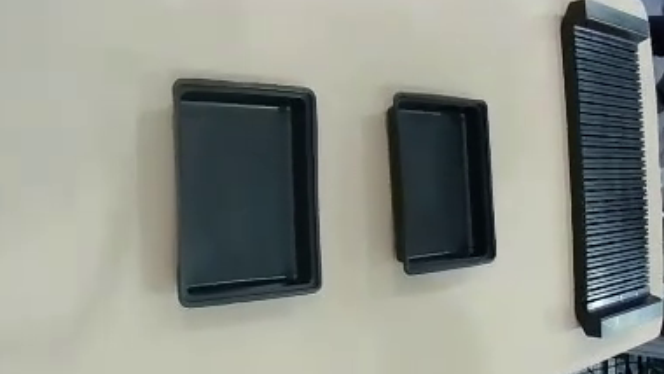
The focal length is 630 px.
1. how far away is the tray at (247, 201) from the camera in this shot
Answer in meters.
I'd estimate 0.559 meters.
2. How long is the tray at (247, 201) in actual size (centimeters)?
I'd say 18.9 centimeters.
